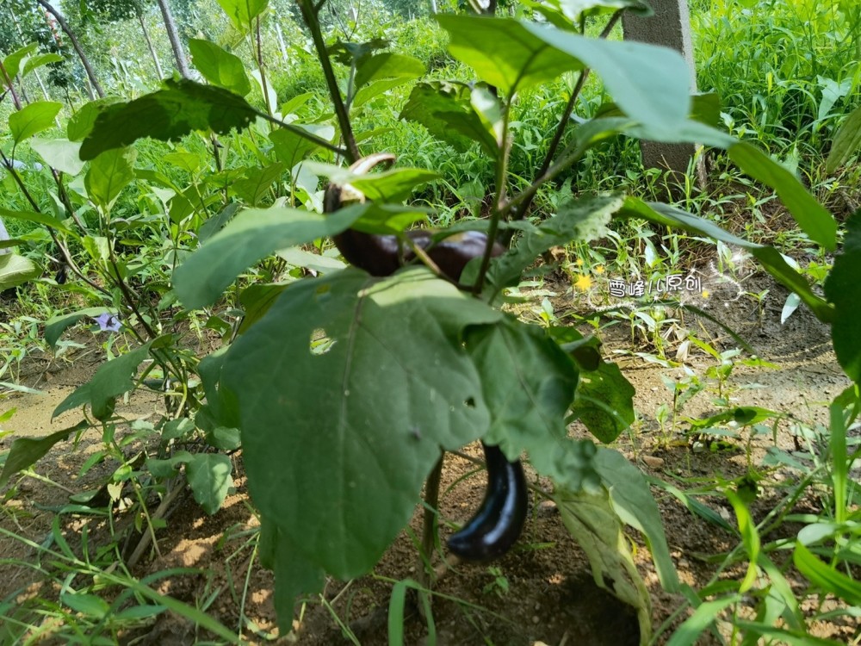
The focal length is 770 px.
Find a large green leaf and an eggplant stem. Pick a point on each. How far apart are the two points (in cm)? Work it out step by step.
Large green leaf: pixel (353, 407), depth ≈ 49.9 cm
Eggplant stem: pixel (430, 529), depth ≈ 71.6 cm
Gap across the image ≈ 14.5 cm
Depth gap = 71.6 − 49.9 = 21.7 cm
Distance = √(gap across the image² + depth gap²) = √(14.5² + 21.7²) = 26.1 cm
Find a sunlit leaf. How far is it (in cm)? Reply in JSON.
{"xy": [168, 115], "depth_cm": 61.3}
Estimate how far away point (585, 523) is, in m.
0.669
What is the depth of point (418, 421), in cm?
49.4
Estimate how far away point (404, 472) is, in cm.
48.7
